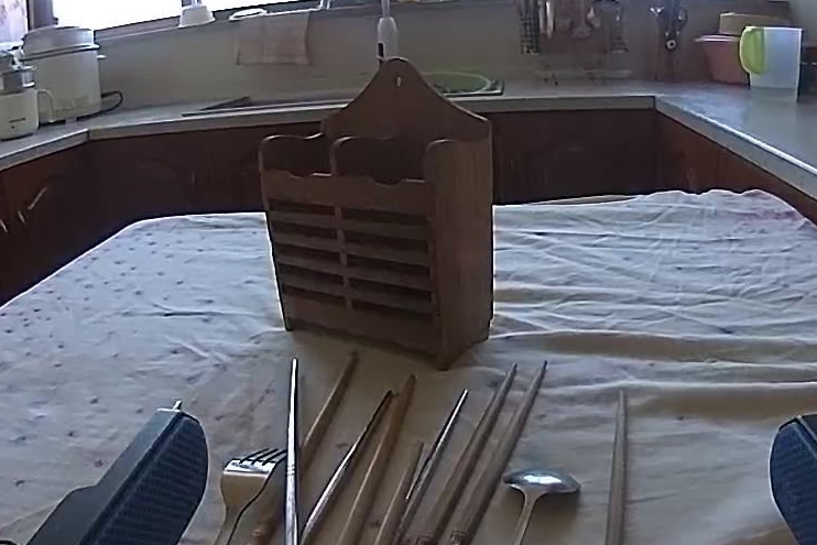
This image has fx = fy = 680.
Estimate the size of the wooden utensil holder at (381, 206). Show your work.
Physical size ≈ 18.4 cm
Edges: (374, 76), (377, 343)
Size in the image = √((377 - 374)² + (343 - 76)²) = 267 px
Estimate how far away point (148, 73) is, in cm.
206.0
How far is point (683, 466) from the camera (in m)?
0.297
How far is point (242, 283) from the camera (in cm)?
56.3
